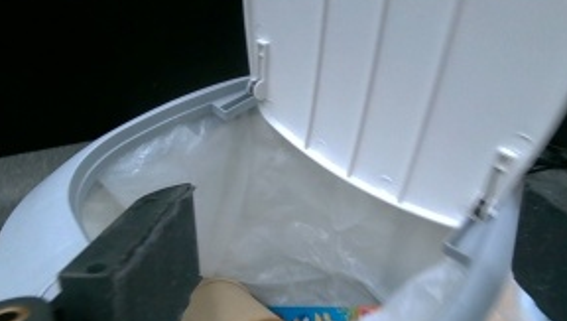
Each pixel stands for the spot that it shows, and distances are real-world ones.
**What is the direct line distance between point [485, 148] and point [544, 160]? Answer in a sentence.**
The segment joining point [485, 148] and point [544, 160] has a length of 165.9 centimetres.

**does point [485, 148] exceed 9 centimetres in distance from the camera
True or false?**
true

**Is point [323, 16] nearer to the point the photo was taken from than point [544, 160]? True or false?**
true

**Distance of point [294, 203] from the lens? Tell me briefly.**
The z-distance from the camera to point [294, 203] is 28.8 centimetres.

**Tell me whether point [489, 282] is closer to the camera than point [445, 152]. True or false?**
true

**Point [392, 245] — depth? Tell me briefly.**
The depth of point [392, 245] is 26.1 centimetres.

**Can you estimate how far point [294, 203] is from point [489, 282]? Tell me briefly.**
From point [489, 282] to point [294, 203] it is 15.6 centimetres.

